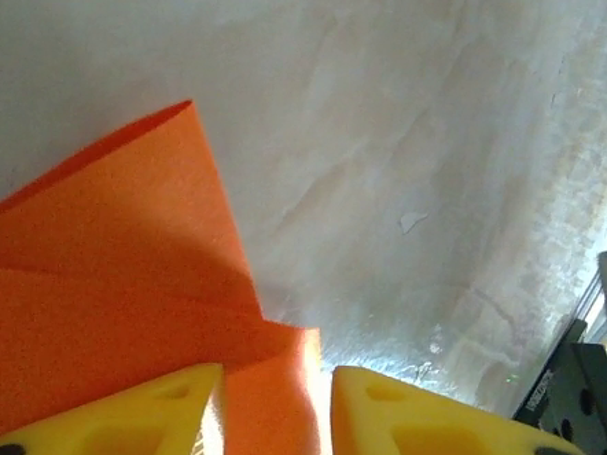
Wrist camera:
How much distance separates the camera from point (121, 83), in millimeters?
Roughly 68 mm.
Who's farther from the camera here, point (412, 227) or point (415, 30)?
Point (412, 227).
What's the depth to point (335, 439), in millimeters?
Roughly 92 mm.
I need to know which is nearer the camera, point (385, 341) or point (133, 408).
Point (133, 408).
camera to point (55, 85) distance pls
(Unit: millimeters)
Roughly 62 mm.
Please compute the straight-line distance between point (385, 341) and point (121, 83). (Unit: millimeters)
Roughly 119 mm.
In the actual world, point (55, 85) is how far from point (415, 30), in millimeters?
Roughly 86 mm.
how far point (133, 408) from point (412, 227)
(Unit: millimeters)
Roughly 99 mm.
